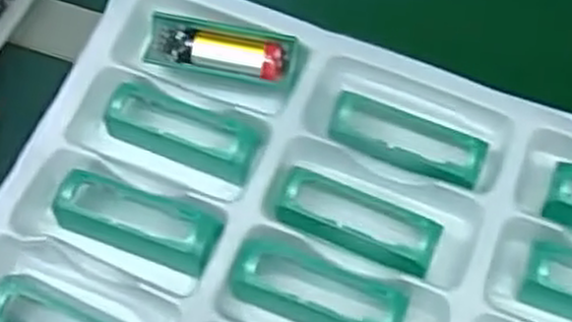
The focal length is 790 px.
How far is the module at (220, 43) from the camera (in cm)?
41.4
